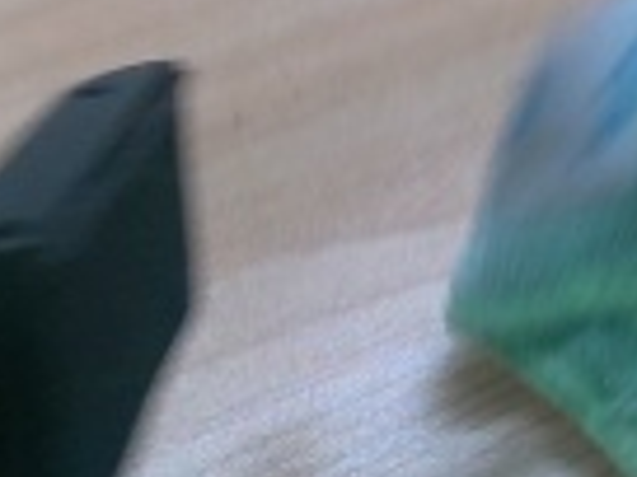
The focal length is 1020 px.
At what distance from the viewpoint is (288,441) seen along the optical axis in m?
0.161

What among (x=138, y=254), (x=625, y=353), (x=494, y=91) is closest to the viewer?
(x=138, y=254)

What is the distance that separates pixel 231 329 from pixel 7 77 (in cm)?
6.7

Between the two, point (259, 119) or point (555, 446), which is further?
point (259, 119)

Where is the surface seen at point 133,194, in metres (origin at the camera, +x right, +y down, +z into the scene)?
(-0.015, -0.004, 0.089)

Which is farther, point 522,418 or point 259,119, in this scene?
point 259,119

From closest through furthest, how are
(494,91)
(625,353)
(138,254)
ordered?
(138,254), (625,353), (494,91)

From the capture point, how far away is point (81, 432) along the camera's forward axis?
82mm

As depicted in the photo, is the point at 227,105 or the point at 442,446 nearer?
the point at 442,446

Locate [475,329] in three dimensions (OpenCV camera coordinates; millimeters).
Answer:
(25, 15, 163)

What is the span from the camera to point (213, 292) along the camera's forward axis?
6.79 inches

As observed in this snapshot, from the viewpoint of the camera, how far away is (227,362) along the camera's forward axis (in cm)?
16.7

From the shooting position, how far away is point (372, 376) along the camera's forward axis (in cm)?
16.4

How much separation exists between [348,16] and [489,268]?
0.063 metres

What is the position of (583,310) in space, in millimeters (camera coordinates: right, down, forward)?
(40, 11, 150)

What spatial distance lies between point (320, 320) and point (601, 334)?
0.045 metres

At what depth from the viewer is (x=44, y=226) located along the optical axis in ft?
0.253

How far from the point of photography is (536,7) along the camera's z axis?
0.194m

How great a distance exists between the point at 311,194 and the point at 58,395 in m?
0.104

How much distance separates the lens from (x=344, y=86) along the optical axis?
7.40 inches

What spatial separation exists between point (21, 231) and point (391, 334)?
0.097 m

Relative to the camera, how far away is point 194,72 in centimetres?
19.2

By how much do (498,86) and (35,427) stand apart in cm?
12.7
